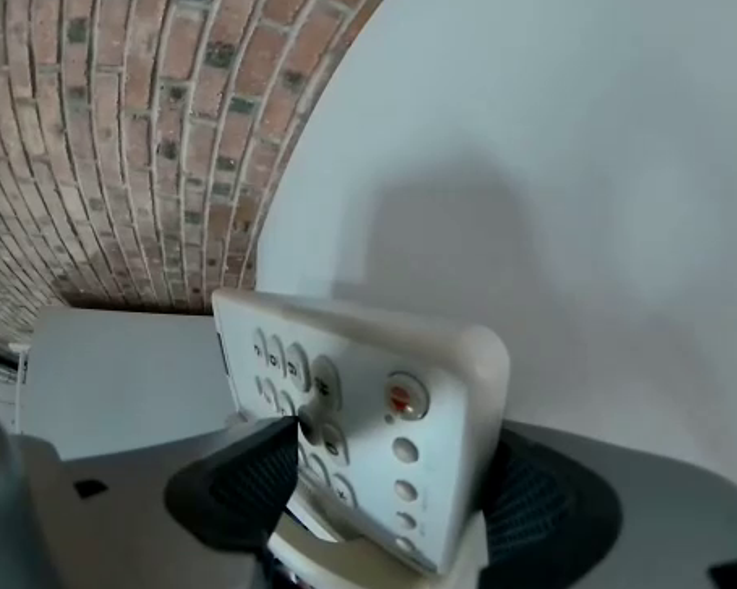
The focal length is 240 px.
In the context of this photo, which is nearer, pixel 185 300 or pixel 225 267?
pixel 225 267

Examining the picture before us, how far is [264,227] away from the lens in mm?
550

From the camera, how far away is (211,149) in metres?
0.37

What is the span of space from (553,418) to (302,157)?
0.43 m

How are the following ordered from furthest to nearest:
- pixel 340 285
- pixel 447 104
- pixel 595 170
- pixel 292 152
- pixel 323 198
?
pixel 292 152
pixel 323 198
pixel 340 285
pixel 447 104
pixel 595 170

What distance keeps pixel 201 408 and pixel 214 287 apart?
0.39m

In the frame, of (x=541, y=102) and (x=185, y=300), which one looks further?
(x=185, y=300)

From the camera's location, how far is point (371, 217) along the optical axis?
193mm

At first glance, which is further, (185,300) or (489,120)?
(185,300)

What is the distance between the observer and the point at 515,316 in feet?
0.32

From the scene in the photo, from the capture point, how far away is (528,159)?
93mm

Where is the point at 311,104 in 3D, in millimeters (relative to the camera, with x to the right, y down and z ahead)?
(-96, -312, 342)

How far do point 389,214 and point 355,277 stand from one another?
0.197ft

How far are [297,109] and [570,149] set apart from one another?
0.42 m

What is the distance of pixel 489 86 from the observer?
0.11 metres

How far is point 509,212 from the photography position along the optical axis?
101 millimetres

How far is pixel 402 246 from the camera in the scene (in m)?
0.16

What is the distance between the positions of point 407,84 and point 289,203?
282 mm

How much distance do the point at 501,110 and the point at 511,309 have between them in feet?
0.35

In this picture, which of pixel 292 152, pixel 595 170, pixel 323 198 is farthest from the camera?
pixel 292 152

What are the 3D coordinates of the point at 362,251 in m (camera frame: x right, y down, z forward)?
(-0.006, -0.035, 0.200)

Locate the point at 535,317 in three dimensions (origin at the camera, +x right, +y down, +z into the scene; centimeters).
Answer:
(7.0, 1.0, 9.0)

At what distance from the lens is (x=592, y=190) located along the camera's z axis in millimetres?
71
